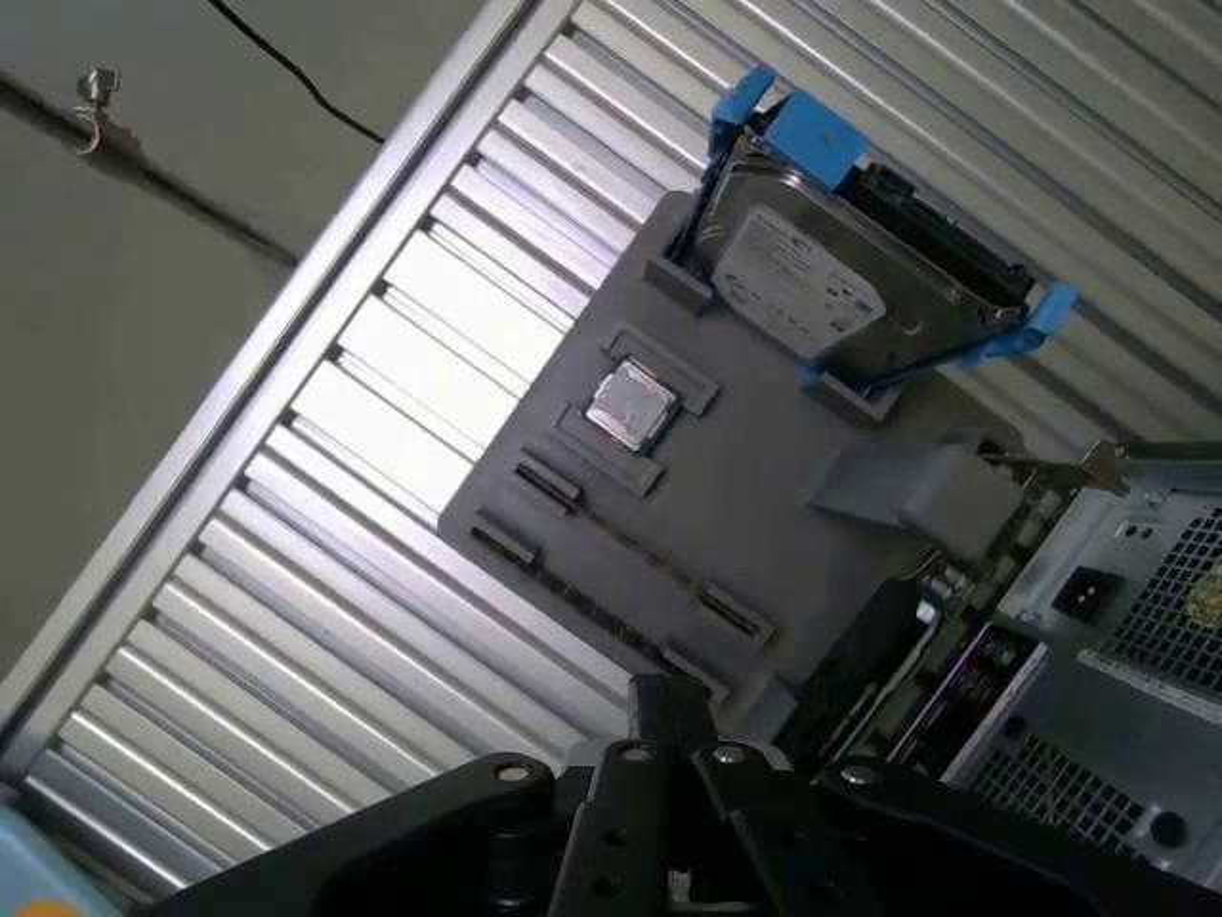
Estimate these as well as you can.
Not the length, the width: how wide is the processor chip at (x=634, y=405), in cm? 3 centimeters.
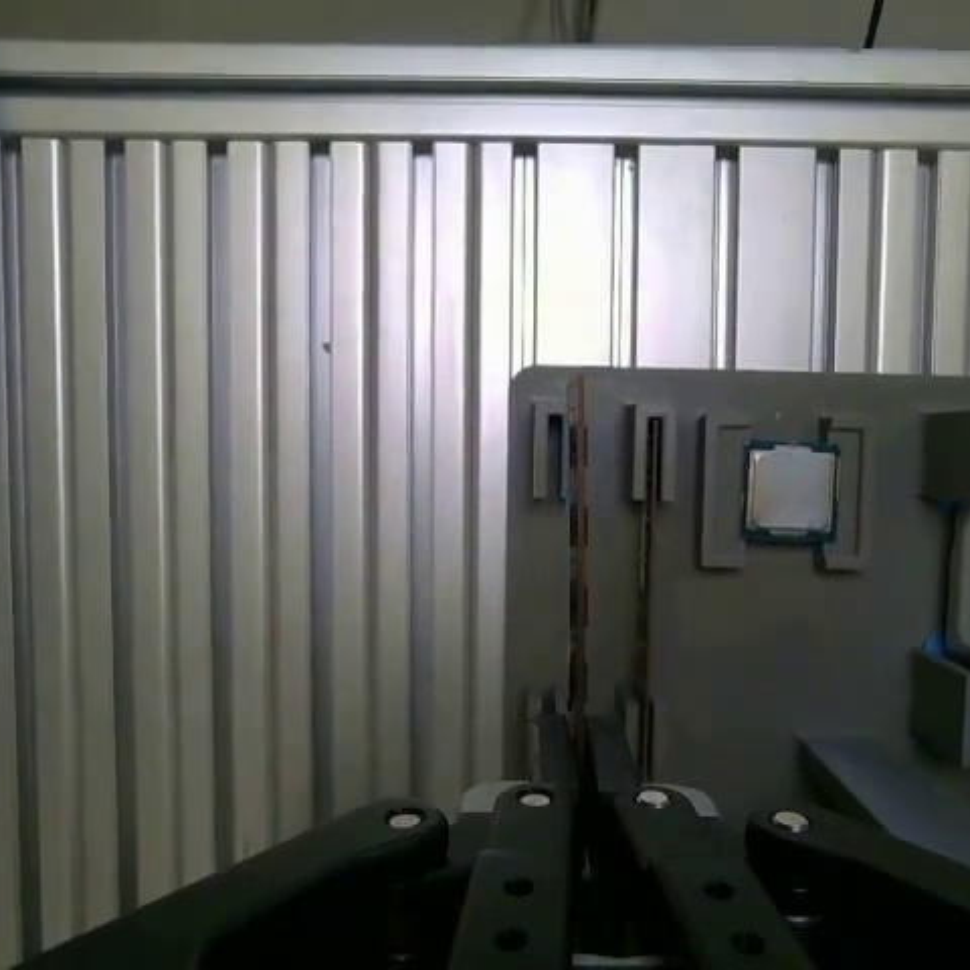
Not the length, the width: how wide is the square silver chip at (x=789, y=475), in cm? 3 centimeters.
